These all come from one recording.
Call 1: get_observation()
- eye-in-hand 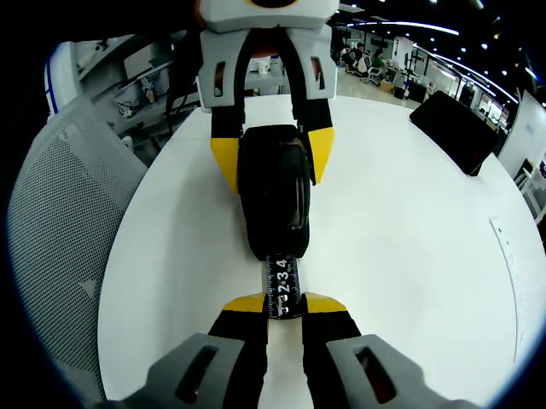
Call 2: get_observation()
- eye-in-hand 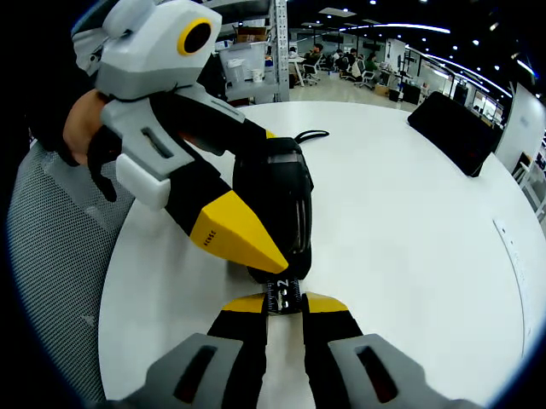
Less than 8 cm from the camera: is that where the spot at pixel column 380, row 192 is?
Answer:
no
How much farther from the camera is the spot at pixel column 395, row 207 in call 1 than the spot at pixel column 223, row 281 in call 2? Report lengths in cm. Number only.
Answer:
3.9
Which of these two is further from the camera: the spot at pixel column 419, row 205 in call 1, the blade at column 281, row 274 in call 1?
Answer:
spot at pixel column 419, row 205 in call 1
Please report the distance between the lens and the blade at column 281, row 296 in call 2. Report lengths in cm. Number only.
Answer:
10.8
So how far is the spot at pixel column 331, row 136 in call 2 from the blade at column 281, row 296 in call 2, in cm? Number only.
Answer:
26.1
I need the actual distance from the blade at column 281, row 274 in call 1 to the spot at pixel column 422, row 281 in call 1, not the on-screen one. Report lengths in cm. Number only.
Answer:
13.4
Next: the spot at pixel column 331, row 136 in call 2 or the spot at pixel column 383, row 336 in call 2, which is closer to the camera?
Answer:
spot at pixel column 383, row 336 in call 2
